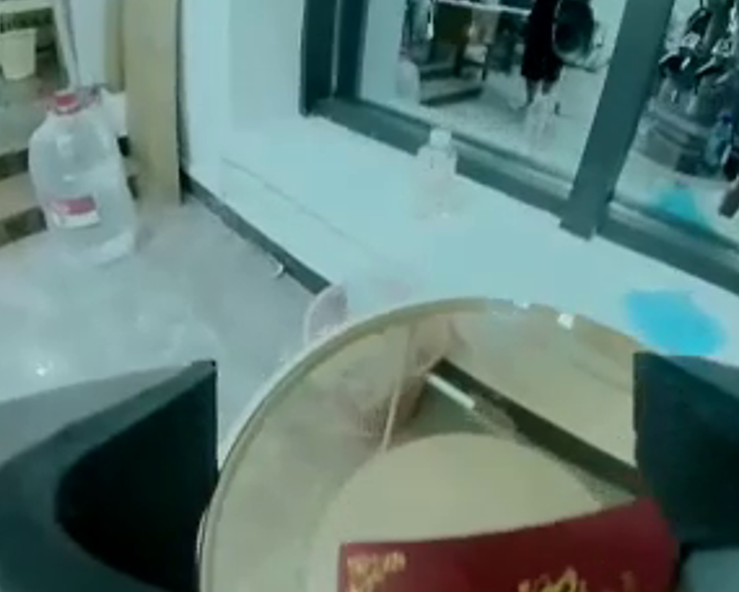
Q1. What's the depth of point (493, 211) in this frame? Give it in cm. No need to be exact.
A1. around 82 cm

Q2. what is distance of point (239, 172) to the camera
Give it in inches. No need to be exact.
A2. around 43 in

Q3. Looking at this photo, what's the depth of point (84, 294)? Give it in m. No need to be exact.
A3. around 1.00 m

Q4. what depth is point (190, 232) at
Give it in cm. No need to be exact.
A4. around 124 cm

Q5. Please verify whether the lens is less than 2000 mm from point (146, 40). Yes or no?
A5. yes

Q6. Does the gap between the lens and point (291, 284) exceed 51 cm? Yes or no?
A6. yes

